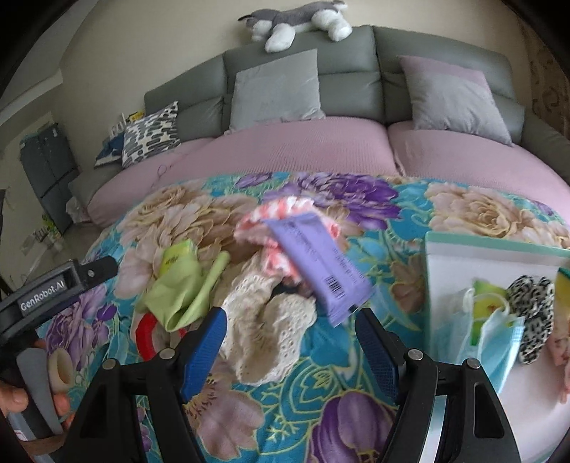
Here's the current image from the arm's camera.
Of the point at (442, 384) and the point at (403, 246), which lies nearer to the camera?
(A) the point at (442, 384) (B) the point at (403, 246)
A
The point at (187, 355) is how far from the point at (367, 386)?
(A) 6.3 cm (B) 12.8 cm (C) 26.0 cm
B
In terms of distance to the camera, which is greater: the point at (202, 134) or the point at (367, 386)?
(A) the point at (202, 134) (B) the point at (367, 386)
A
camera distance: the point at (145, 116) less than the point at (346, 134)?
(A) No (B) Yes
A
